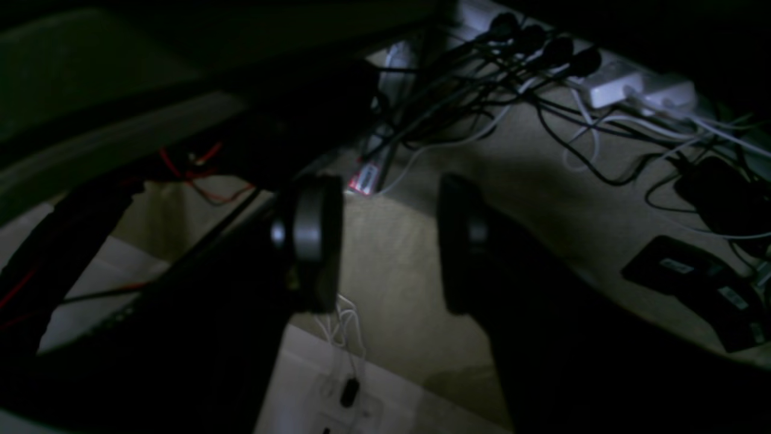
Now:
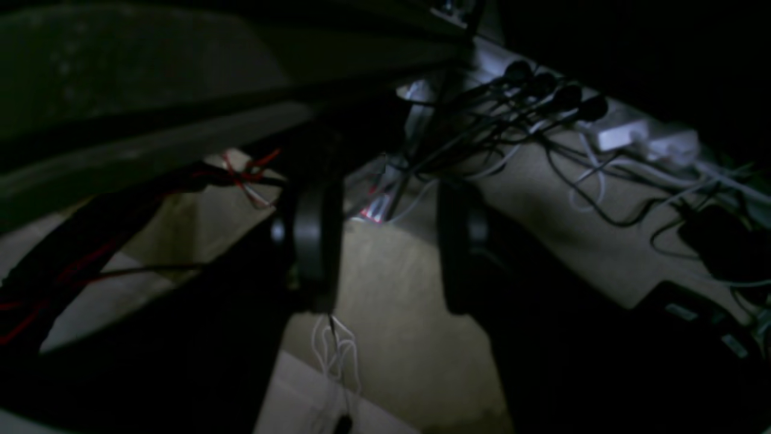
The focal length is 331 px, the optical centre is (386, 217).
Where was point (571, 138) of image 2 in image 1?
[564, 95]
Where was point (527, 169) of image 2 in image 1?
[519, 130]
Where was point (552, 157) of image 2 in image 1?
[543, 117]
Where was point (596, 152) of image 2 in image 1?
[589, 109]
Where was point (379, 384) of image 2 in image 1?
[383, 349]
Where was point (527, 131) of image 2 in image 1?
[517, 91]
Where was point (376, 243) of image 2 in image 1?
[368, 216]
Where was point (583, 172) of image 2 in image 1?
[576, 131]
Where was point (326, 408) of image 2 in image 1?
[333, 373]
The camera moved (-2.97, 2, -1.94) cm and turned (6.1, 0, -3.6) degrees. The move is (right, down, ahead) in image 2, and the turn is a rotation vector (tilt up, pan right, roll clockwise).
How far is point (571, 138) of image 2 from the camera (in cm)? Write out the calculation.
In image 1: (564, 95)
Lens distortion: small
Without the rotation = (564, 95) rotated by (-6.1, 0, 3.6) degrees = (565, 145)
Shift in y = 145 - 138 = 7 px, too small to triangulate
Estimated depth: about 91.3 cm
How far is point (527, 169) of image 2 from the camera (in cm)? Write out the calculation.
In image 1: (519, 130)
Lens distortion: small
Without the rotation = (519, 130) rotated by (-6.1, 0, 3.6) degrees = (520, 175)
Shift in x = 520 - 527 = -7 px, too small to triangulate
Estimated depth: about 99.0 cm
